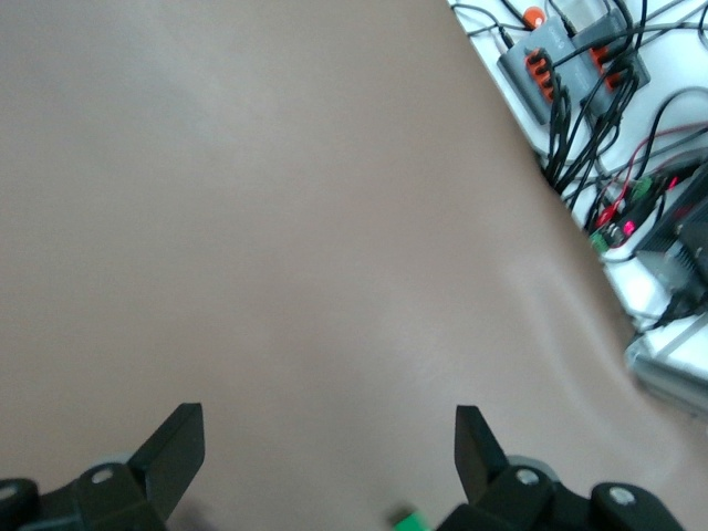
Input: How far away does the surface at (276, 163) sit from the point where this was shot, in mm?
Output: Depth: 460 mm.
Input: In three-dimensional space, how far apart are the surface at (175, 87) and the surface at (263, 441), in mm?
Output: About 392 mm.
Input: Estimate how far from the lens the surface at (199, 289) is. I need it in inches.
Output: Its depth is about 18.0 in.
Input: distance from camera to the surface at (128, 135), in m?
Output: Approximately 0.430 m.
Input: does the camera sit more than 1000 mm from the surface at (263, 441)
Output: No.
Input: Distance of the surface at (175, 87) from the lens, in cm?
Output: Estimated at 43.5 cm.
